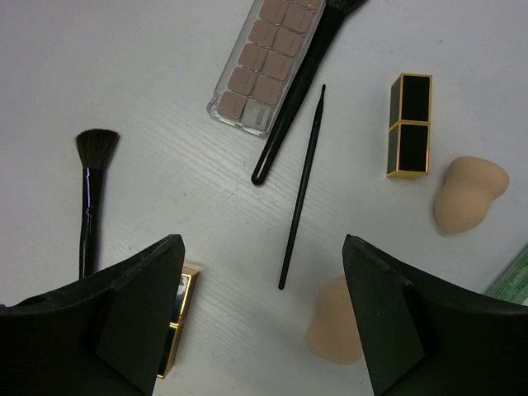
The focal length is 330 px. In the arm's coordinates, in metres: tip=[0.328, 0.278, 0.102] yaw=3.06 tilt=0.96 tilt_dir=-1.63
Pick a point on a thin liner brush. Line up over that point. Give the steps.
Thin liner brush: pixel (303, 186)
Spot straight below the gripper: (267, 237)
Error right in the picture ≈ 0.027 m
Error up in the picture ≈ 0.038 m
Picture right, in the arm's axes = (cos(yaw), sin(yaw)) = (cos(3.06), sin(3.06)) = (-0.997, 0.082)
Picture up, in the arm's axes = (-sin(yaw), cos(yaw)) = (-0.082, -0.997)
Move = error right * picture right + error up * picture up = 0.027 * (-0.997, 0.082) + 0.038 * (-0.082, -0.997) = (-0.030, -0.036) m
Goal = tip + move = (0.328, 0.278) + (-0.030, -0.036) = (0.298, 0.242) m
Length of the move = sqrt((-0.030)^2 + (-0.036)^2) = 0.047 m
Lined up before the move (within 0.02 m)? 0.047 >= 0.02, so no
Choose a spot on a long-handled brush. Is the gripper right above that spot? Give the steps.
Long-handled brush: pixel (289, 115)
Spot straight below the gripper: (267, 237)
Error right in the picture ≈ 0.018 m
Error up in the picture ≈ 0.092 m
Picture right, in the arm's axes = (cos(yaw), sin(yaw)) = (cos(3.06), sin(3.06)) = (-0.997, 0.082)
Picture up, in the arm's axes = (-sin(yaw), cos(yaw)) = (-0.082, -0.997)
Move = error right * picture right + error up * picture up = 0.018 * (-0.997, 0.082) + 0.092 * (-0.082, -0.997) = (-0.025, -0.090) m
Goal = tip + move = (0.328, 0.278) + (-0.025, -0.090) = (0.303, 0.188) m
Length of the move = sqrt((-0.025)^2 + (-0.090)^2) = 0.093 m
Lined up (within 0.02 m)? 0.093 >= 0.02, so no
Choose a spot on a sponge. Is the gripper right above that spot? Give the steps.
Sponge: pixel (466, 194)
Spot straight below the gripper: (267, 237)
Error right in the picture ≈ 0.135 m
Error up in the picture ≈ 0.029 m
Picture right, in the arm's axes = (cos(yaw), sin(yaw)) = (cos(3.06), sin(3.06)) = (-0.997, 0.082)
Picture up, in the arm's axes = (-sin(yaw), cos(yaw)) = (-0.082, -0.997)
Move = error right * picture right + error up * picture up = 0.135 * (-0.997, 0.082) + 0.029 * (-0.082, -0.997) = (-0.137, -0.018) m
Goal = tip + move = (0.328, 0.278) + (-0.137, -0.018) = (0.191, 0.260) m
Length of the move = sqrt((-0.137)^2 + (-0.018)^2) = 0.138 m
Lined up (within 0.02 m)? 0.138 >= 0.02, so no
